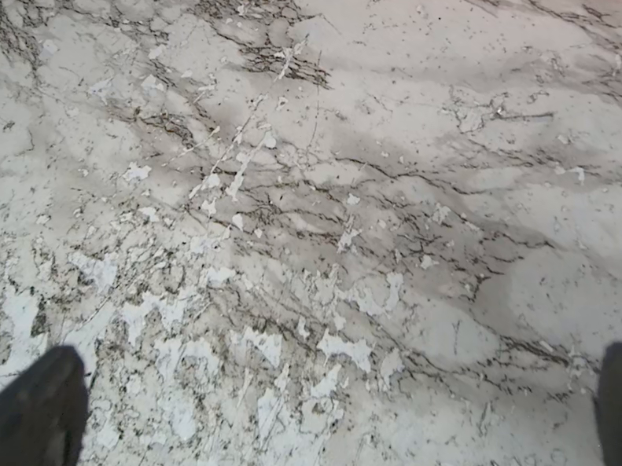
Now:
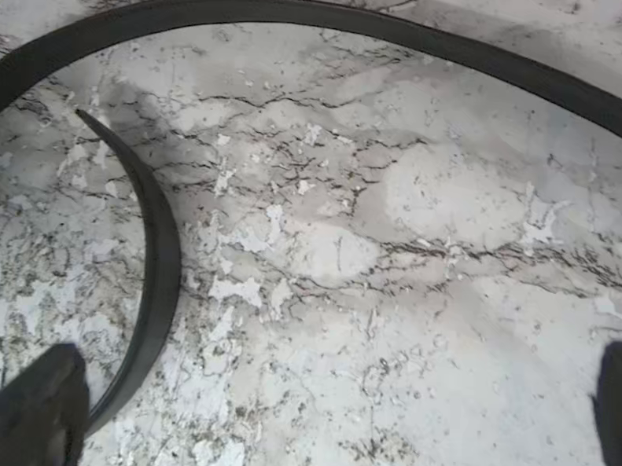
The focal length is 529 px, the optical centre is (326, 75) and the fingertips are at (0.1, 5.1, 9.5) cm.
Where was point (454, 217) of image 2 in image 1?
[580, 327]
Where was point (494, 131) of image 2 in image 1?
out of view
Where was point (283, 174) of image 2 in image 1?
[408, 244]
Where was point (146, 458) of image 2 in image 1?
out of view
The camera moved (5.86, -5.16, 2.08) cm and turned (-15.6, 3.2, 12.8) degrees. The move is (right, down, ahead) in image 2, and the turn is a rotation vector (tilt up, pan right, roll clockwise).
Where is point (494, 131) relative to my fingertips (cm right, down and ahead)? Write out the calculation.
Match in image 1: out of view, so can't triangulate
Estimated depth ≈ 26.3 cm
Right of the camera ≈ 8.4 cm
Down from the camera ≈ 2.6 cm
Offset = (right, down, depth) − fingertips = (8.4, 2.6, 26.3) − (0.1, 5.1, 9.5) = (8.3, -2.5, 16.8) cm
Between the fingers? no
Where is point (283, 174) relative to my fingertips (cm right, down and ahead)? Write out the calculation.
Match in image 1: (408, 244)
Lens distortion: small
With the camera's turn undone = (408, 244) rotated by (15.6, -3.2, -12.8) degrees = (393, 77)
Disparity in x = 393 − 283 = 110 px
Pixels from centre = 393 − 326 = 67 px
Depth = (focal length × move right − pixels from centre × move ahead) / disparity = (529 × 5.86 − 67 × 2.08) / 110 = (3099.94 − 139.36) / 110 = 2960.58 / 110 = 26.9 cm
Right of the camera ≈ -2.2 cm
Down from the camera ≈ 4.7 cm
Offset = (right, down, depth) − fingertips = (-2.2, 4.7, 26.9) − (0.1, 5.1, 9.5) = (-2.3, -0.4, 17.4) cm
Between the fingers? no
